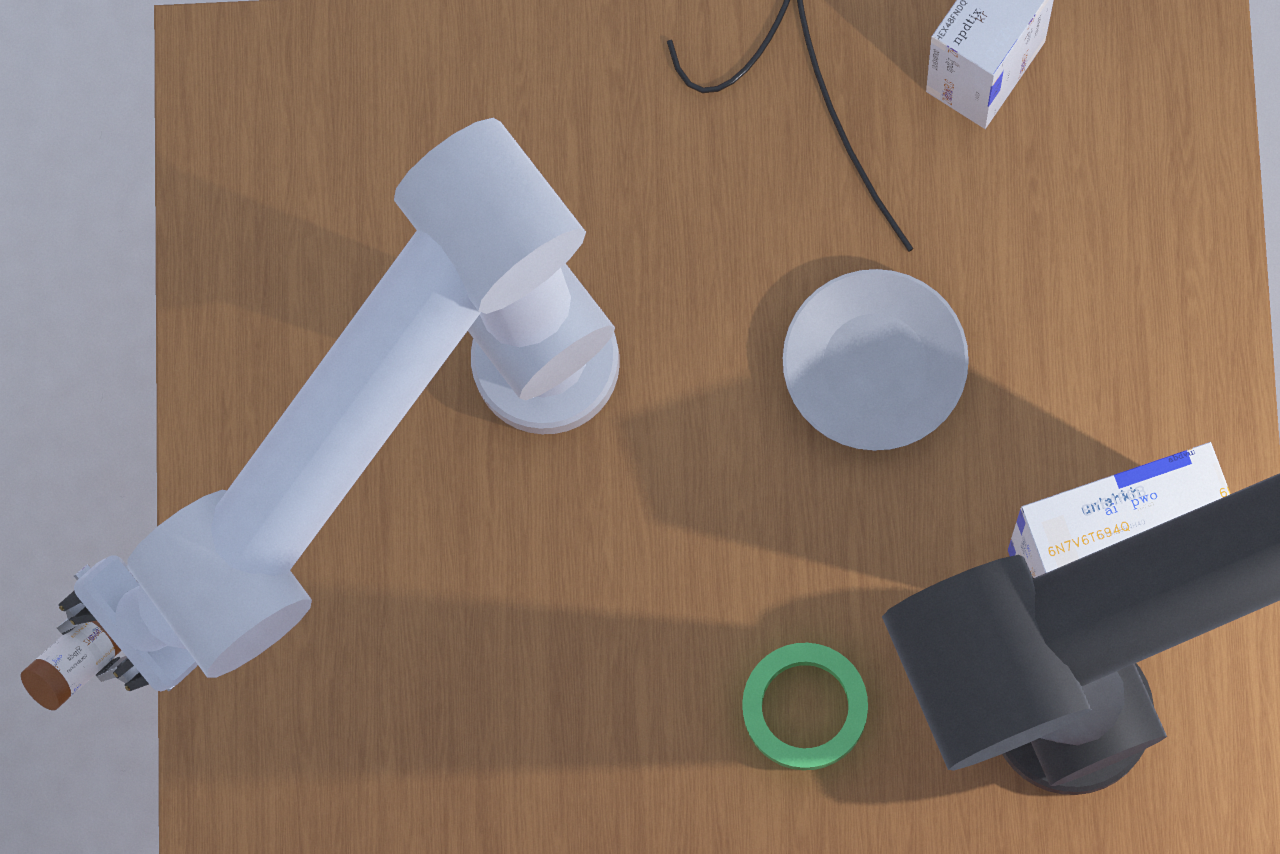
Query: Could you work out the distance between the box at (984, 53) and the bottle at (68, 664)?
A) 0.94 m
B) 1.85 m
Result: A
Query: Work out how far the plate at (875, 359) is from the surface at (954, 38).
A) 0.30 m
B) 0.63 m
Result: A
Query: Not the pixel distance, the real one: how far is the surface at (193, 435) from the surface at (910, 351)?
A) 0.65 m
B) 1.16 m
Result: A
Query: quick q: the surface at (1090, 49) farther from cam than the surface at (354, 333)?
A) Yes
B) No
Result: A
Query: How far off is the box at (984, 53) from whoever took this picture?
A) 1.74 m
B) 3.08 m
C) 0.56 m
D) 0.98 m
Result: B
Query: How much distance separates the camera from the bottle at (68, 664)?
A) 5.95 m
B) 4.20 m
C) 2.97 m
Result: C
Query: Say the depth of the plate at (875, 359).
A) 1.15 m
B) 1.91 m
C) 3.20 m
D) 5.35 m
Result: C
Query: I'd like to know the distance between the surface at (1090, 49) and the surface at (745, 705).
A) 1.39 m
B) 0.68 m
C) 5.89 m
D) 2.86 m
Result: B
